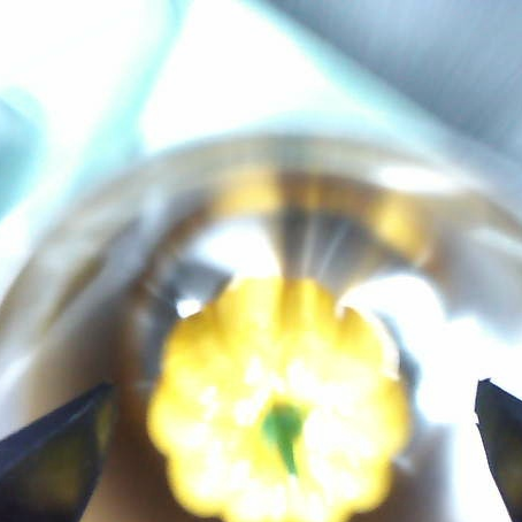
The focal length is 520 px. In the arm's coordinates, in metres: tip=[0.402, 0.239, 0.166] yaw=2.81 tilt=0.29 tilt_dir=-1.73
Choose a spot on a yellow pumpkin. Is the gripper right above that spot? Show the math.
Yellow pumpkin: pixel (281, 401)
Spot straight below the gripper: (303, 370)
Offset right in the image ≈ -0.006 m
Offset up in the image ≈ -0.010 m
Image right, in the arm's axes = (cos(yaw), sin(yaw)) = (cos(2.81), sin(2.81)) = (-0.946, 0.326)
Image up, in the arm's axes = (-sin(yaw), cos(yaw)) = (-0.326, -0.946)
Move = offset right × image right + offset up × image up = -0.006 × (-0.946, 0.326) + (-0.010) × (-0.326, -0.946) = (0.009, 0.008) m
Goal = tip + move = (0.402, 0.239) + (0.009, 0.008) = (0.411, 0.247) m
Distance to move = √(0.009² + 0.008²) = 0.012 m
Lined up (within 0.02 m)? 0.012 < 0.02, so yes
